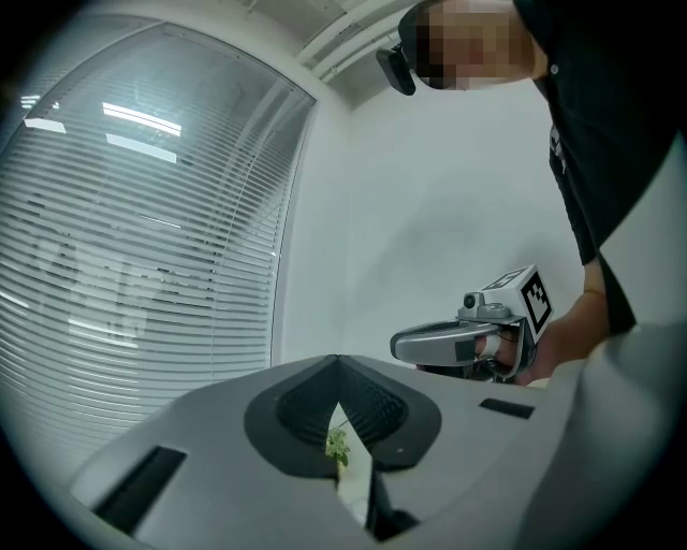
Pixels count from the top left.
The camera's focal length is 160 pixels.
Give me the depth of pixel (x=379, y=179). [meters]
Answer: About 0.694 m.
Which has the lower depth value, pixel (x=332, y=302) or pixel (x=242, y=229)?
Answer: Pixel (x=242, y=229).
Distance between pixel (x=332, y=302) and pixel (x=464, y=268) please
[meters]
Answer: About 0.492 m.
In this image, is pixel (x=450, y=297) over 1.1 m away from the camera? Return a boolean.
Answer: False
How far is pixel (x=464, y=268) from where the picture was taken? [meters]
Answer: About 0.417 m.
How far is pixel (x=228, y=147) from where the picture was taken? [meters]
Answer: About 0.394 m.
